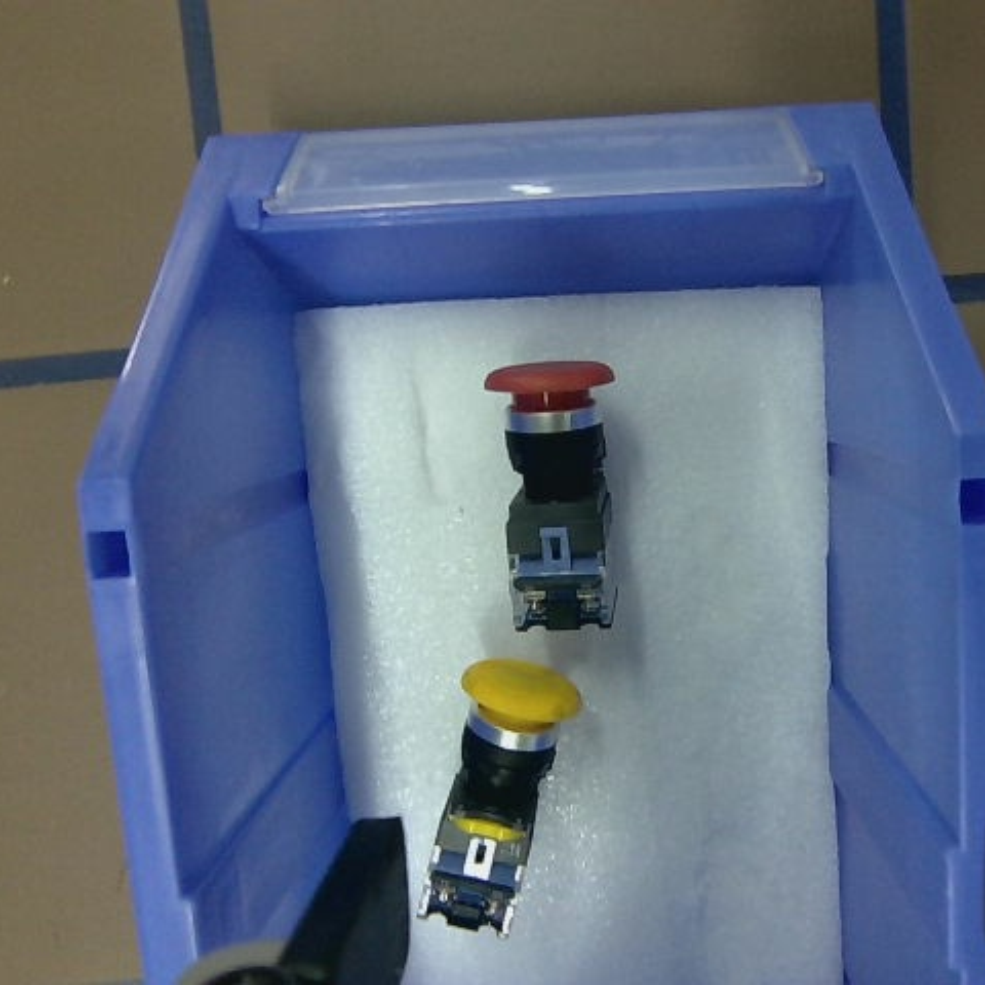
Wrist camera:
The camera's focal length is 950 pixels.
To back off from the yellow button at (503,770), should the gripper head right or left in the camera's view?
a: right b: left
a
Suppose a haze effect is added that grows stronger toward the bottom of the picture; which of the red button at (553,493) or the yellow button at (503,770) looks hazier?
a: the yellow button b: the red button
a
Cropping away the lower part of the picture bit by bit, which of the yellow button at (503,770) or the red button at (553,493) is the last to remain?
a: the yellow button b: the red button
b
